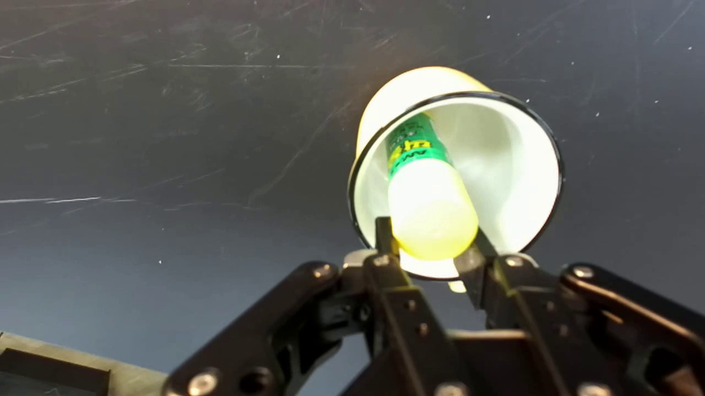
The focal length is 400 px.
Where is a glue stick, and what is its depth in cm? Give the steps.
Location: (432, 210)
Edges: (389, 206), (459, 175)
Span in pixels = √((459 − 389)² + (206 − 175)²) = 77 px
Real span ≈ 3.0 cm
Depth = focal length × real span / span in pixels = 400 × 3.0 / 77 = 15.6 cm
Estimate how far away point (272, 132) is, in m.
0.26
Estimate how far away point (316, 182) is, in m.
0.28
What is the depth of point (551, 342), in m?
0.09
